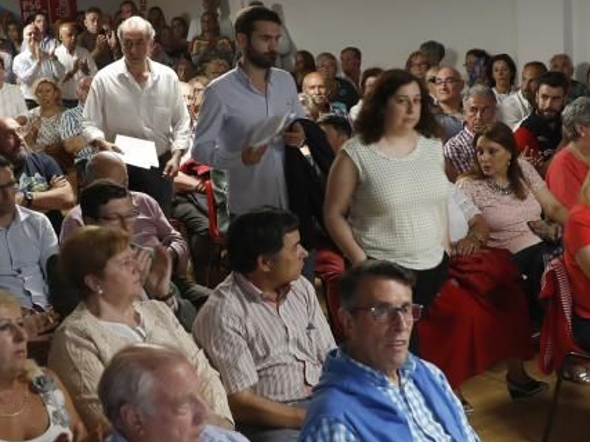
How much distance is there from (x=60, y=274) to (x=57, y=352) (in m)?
0.98

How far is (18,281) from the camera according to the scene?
14.6 ft

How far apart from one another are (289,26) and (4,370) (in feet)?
34.8

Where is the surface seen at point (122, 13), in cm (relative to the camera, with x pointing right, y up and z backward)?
(-210, 252, -1376)

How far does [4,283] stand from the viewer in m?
4.41

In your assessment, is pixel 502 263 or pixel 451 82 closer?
pixel 502 263

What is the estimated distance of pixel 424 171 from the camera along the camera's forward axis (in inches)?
177

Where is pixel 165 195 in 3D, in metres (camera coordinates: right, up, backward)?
(-0.68, 0.13, -5.90)

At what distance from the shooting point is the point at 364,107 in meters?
4.54

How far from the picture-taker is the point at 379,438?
2495 millimetres

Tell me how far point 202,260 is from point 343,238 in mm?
1596

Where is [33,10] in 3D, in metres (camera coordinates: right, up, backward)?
(-3.48, 2.81, -15.00)

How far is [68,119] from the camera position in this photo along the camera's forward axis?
710cm

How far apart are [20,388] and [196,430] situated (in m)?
0.68

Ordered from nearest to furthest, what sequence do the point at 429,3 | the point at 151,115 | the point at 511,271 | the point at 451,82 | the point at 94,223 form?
the point at 94,223, the point at 511,271, the point at 151,115, the point at 451,82, the point at 429,3

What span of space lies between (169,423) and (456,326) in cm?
262

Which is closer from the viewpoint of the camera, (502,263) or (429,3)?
(502,263)

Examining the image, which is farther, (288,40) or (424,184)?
(288,40)

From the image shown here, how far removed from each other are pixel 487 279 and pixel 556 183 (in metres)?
0.98

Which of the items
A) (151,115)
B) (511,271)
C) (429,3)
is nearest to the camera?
(511,271)

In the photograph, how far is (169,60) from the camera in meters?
13.0

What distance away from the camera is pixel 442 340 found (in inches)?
184

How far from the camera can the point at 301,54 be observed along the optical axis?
10497 millimetres
